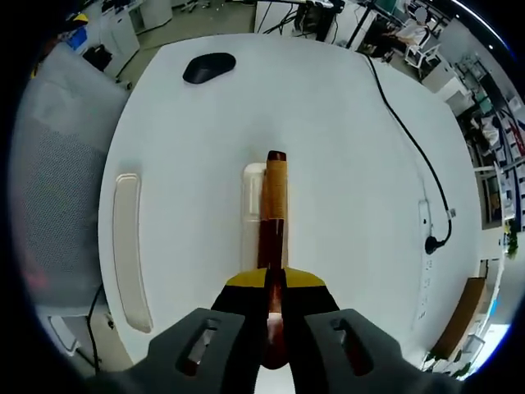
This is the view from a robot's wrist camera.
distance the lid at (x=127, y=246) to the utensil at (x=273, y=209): 22 cm
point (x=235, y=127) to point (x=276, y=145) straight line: 7 cm
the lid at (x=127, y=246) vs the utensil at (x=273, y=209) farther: the lid
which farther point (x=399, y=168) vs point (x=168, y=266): point (x=399, y=168)
